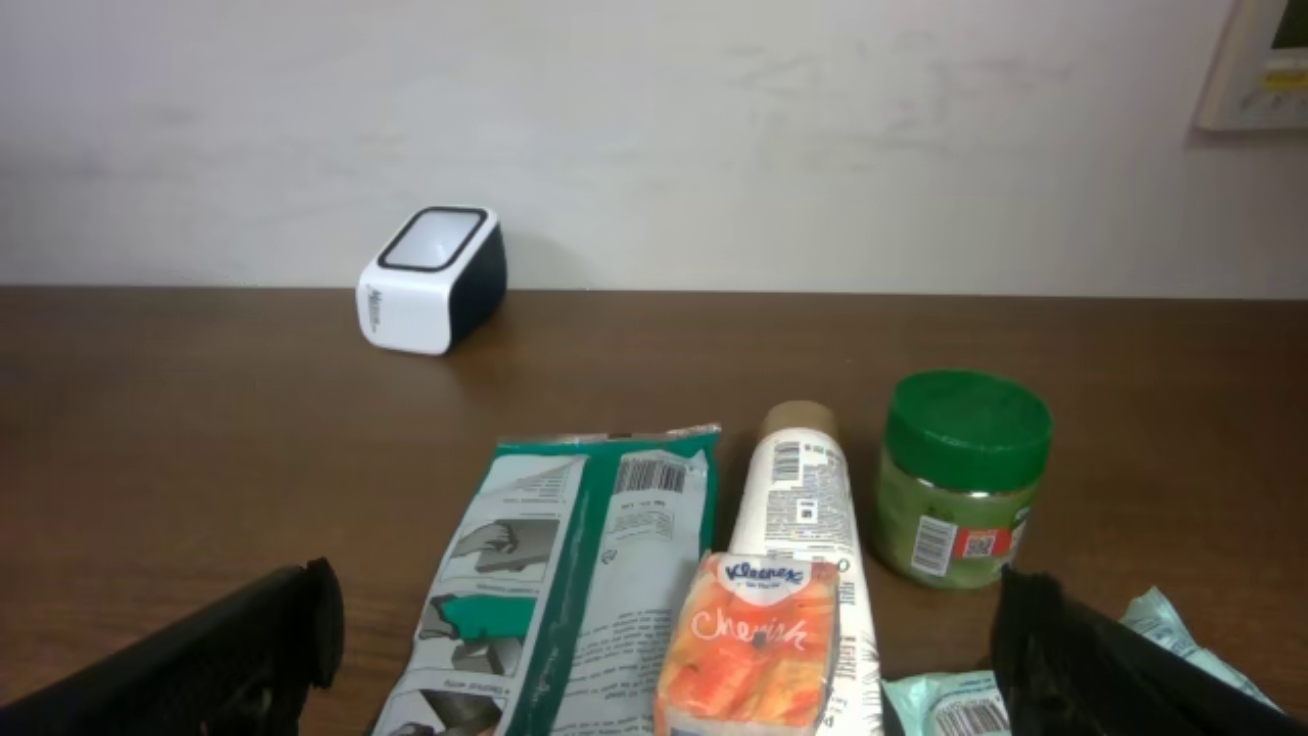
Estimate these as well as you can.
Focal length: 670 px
Which side edge, right or left, could the jar reach only after the longer sideways trip?
Options: left | right
left
Would pulling the orange packet seen at (x=757, y=636) toward the jar mean dragging it to the right in the image?
Options: no | yes
yes
If I poke the barcode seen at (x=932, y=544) on its left side, will it slide toward the centre of the photo?
Options: no | yes
no
To get the barcode centred in the shot as soon as possible, should the camera turn right or left?
Options: left | right
right
